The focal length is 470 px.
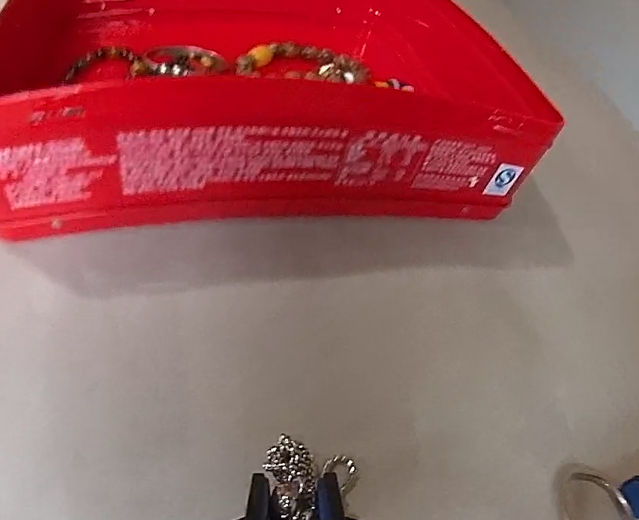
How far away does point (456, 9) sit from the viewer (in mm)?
259

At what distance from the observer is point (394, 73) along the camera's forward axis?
0.310m

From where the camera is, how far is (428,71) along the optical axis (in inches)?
11.68

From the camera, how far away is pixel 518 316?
19.9cm

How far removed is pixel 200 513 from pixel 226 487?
11 mm

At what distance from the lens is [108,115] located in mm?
133

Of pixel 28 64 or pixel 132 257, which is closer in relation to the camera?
pixel 132 257

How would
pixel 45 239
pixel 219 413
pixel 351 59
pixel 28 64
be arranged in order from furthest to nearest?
1. pixel 351 59
2. pixel 28 64
3. pixel 45 239
4. pixel 219 413

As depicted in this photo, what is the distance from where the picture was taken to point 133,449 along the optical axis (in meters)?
0.125

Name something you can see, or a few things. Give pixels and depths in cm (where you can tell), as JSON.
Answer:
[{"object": "bunched silver chain", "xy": [294, 496]}, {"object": "open red tin", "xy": [256, 170], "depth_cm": 17.1}]

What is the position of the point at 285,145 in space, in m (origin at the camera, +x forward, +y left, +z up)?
(0.165, 0.012, 0.042)

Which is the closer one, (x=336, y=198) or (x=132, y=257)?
(x=132, y=257)

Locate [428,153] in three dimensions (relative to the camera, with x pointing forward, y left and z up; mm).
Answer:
(186, -44, 45)

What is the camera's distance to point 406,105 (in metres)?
0.163

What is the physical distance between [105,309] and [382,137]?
0.119 meters

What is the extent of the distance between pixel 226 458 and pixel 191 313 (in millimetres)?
53

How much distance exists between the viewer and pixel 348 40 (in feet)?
1.079

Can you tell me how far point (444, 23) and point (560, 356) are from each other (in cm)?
21.5
